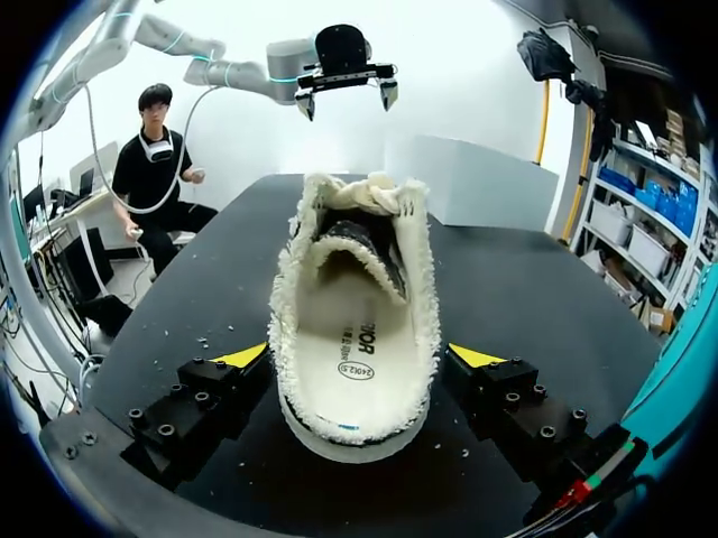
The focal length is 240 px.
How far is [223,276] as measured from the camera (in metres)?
0.20

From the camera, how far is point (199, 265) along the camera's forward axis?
0.713 ft

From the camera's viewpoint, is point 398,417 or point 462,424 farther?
point 462,424

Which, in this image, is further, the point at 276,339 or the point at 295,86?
the point at 295,86

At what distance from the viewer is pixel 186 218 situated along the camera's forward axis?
3.357 ft

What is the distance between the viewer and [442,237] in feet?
1.06

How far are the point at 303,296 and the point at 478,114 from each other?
179.9 centimetres

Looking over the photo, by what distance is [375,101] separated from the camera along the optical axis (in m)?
1.25

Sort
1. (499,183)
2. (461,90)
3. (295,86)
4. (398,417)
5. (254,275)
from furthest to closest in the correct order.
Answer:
(461,90)
(295,86)
(499,183)
(254,275)
(398,417)

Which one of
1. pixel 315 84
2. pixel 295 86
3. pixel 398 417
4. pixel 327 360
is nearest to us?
pixel 398 417

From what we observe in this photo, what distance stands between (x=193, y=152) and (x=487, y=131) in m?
2.09

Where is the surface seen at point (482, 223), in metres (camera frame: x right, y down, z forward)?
(0.214, -0.074, 0.371)

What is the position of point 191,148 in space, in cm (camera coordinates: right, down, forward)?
(-116.6, -81.2, 117.6)

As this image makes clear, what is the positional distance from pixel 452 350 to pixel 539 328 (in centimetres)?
14.3

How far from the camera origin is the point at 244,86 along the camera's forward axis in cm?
40.3

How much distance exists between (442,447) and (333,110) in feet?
5.31

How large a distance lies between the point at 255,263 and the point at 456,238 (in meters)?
0.27

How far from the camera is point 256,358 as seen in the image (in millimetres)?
87

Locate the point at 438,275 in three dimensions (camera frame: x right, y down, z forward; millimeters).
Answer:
(80, 9, 235)

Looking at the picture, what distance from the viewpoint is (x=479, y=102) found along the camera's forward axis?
3.978 feet

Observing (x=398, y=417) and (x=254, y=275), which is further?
(x=254, y=275)

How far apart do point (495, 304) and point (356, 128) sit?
1.48 meters

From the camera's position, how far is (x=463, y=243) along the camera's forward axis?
0.31 metres
